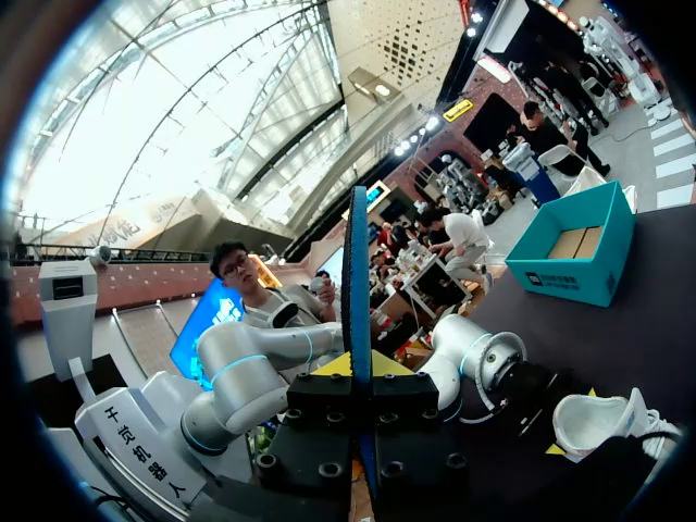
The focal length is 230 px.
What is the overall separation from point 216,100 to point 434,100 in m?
5.76

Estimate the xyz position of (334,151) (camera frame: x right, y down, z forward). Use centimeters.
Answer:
(-90.8, -356.6, 637.2)

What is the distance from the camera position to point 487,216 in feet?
12.98

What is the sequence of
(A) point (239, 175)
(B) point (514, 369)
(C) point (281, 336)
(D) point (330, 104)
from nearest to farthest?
(B) point (514, 369) → (C) point (281, 336) → (A) point (239, 175) → (D) point (330, 104)

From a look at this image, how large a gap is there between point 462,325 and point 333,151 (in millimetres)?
7102

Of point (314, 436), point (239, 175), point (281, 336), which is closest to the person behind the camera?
point (314, 436)

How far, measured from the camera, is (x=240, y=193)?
5.37 m

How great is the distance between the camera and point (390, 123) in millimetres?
5824

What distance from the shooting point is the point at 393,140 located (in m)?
6.71

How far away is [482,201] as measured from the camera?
4323 mm

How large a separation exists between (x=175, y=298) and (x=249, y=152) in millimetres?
4140

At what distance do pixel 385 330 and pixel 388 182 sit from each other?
600.0cm

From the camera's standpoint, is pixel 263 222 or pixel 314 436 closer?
pixel 314 436

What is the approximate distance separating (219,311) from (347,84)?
6915 millimetres

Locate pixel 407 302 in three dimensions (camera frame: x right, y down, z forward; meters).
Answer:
(0.513, 0.417, 2.657)

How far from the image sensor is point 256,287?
0.92 meters

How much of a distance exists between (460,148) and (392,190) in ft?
8.80

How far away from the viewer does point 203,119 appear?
9.867 feet

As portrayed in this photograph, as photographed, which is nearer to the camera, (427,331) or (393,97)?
(427,331)

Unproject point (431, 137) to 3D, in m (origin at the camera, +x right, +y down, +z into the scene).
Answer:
(2.126, -4.114, 6.188)

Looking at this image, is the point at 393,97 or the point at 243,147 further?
the point at 393,97

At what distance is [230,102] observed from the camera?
3.25 metres

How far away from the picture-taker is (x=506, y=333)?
1.178 ft
